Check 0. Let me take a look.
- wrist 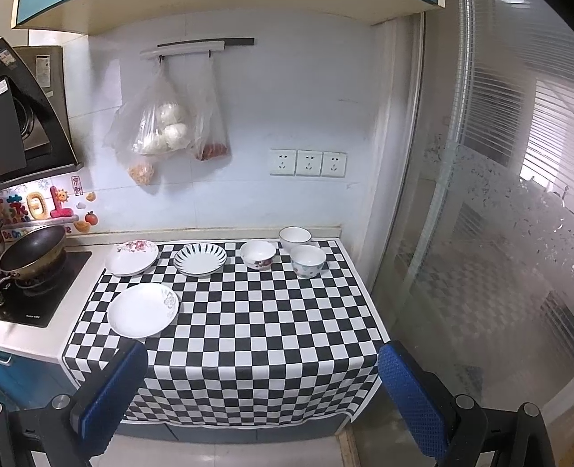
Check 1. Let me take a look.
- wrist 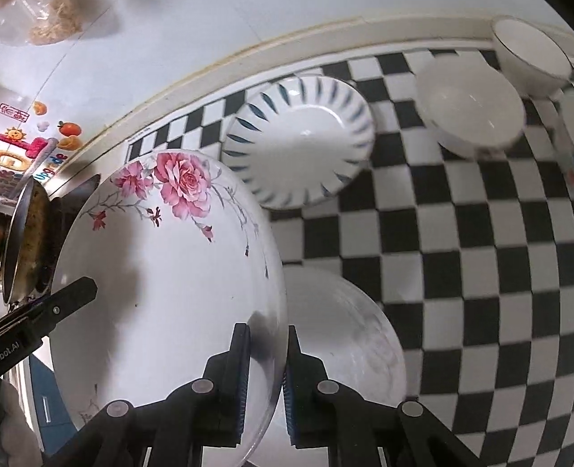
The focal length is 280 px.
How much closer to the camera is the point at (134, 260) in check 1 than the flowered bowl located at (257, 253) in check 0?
67.3 centimeters
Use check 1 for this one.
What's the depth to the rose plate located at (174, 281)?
17.3 centimeters
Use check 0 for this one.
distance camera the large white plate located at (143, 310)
63.3 centimeters
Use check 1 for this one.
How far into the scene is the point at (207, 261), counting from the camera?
16.3 centimeters
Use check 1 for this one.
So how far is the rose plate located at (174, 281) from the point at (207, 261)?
3.2 centimeters
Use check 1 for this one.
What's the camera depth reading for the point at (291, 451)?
19.4 centimeters
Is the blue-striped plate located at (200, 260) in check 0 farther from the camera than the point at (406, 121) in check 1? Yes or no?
yes
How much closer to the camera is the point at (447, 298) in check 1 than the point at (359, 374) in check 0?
36.3 centimeters
